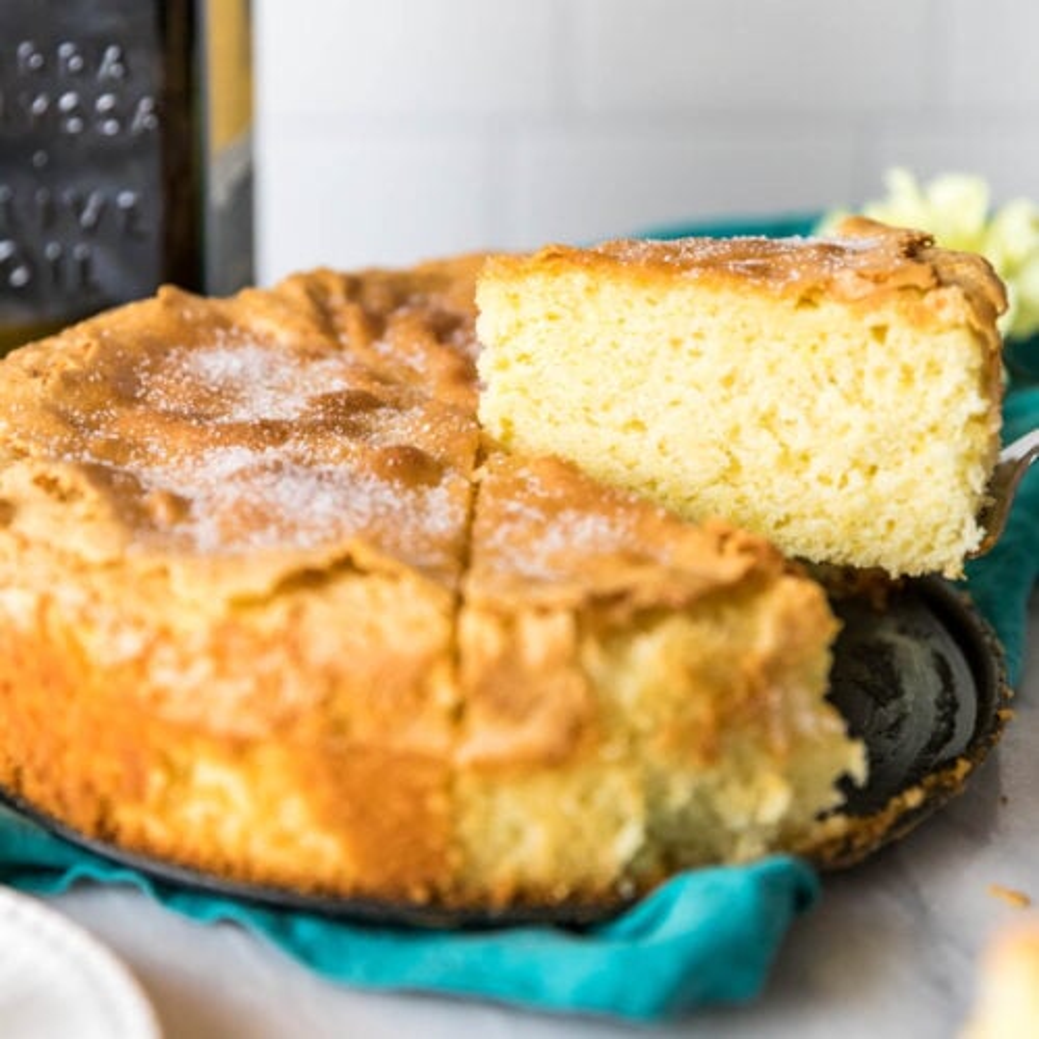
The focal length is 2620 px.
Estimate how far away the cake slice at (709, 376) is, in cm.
54.4
